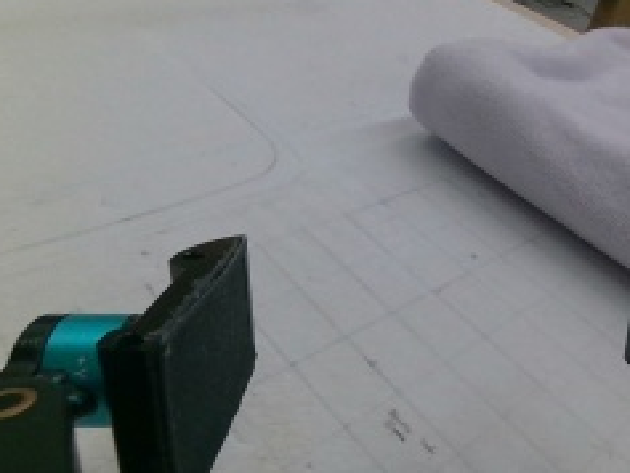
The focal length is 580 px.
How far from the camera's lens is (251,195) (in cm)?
22.4

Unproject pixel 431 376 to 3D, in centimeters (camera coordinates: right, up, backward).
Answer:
(3.5, -4.1, -16.7)

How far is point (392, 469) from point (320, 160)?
0.142 metres

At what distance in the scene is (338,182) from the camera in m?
0.240

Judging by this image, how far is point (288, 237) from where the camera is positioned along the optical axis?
20.7cm

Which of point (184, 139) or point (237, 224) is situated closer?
point (237, 224)

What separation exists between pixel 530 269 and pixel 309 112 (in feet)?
0.433

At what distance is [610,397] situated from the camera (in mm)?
168

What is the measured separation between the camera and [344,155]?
25.7 centimetres

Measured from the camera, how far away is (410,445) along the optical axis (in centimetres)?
14.8

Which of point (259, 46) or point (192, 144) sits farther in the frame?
point (259, 46)

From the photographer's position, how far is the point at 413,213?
0.230m

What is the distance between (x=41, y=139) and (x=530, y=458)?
0.674 feet

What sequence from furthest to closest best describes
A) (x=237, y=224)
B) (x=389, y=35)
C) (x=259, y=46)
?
(x=389, y=35), (x=259, y=46), (x=237, y=224)

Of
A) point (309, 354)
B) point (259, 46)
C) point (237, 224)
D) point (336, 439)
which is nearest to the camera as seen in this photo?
point (336, 439)

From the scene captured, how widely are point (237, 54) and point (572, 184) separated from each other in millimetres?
195

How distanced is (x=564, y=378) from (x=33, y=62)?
0.863ft

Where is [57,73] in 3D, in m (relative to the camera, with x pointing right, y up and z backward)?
(-0.114, 0.073, -0.275)

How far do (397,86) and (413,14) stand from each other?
0.468 feet

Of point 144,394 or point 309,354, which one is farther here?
point 309,354

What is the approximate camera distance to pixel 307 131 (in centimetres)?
26.9

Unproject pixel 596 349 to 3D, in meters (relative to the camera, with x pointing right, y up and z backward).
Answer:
(0.095, -0.038, -0.184)

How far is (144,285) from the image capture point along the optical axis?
180 mm
